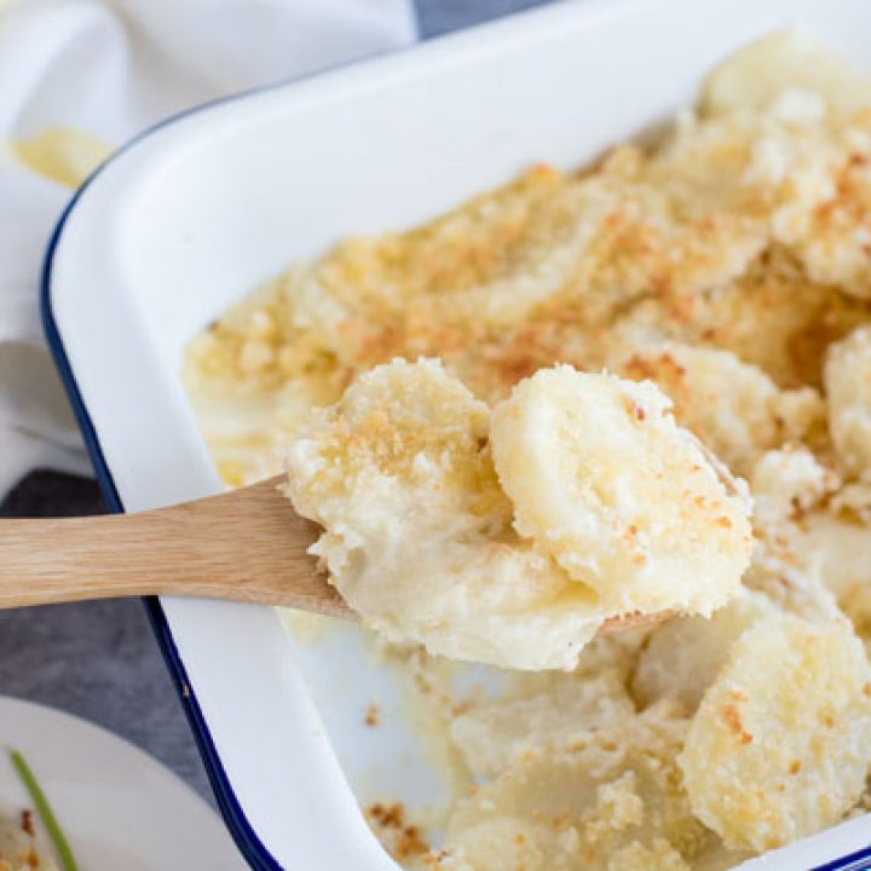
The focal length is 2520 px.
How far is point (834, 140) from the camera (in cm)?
64.5
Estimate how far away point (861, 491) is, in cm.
58.3
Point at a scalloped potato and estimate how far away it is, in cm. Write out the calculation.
Pixel: (515, 509)
Endpoints: (287, 488), (748, 535)
Size in pixels = sqrt((748 - 287)^2 + (535 - 488)^2) = 463 px
Physical size: about 9.0 cm
Distance = focal length * physical size / size in pixels = 2520 * 9.0 / 463 = 49.0 cm
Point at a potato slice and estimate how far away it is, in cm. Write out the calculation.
Pixel: (619, 491)
Endpoints: (513, 392), (733, 593)
Size in pixels = sqrt((733 - 513)^2 + (593 - 392)^2) = 298 px
Physical size: about 5.7 cm
Distance = focal length * physical size / size in pixels = 2520 * 5.7 / 298 = 48.2 cm
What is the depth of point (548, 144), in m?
0.654
